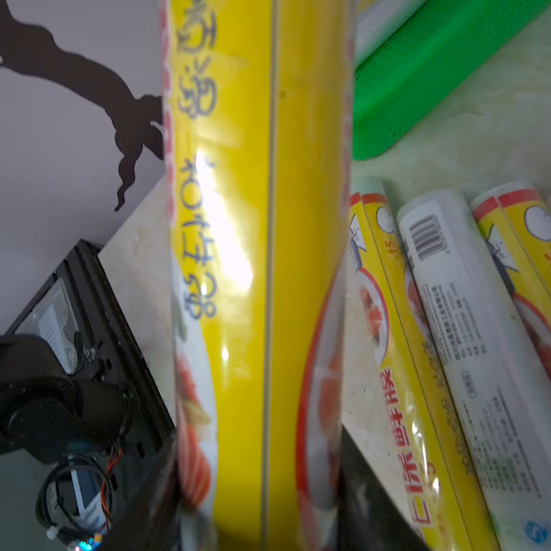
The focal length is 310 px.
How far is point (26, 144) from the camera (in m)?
0.438
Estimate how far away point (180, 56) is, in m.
0.052
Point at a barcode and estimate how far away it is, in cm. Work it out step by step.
Location: (429, 242)
Edge pixels: (419, 220), (435, 253)
Apparent size = sqrt((435 - 419)**2 + (253 - 220)**2) = 37 px
Actual size ~ 2.5 cm
Depth = focal length * actual size / apparent size = 310 * 2.5 / 37 = 20.9 cm
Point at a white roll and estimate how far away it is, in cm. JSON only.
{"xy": [548, 509], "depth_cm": 14.0}
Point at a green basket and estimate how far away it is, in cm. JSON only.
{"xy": [454, 33], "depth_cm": 21.8}
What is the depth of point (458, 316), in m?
0.187
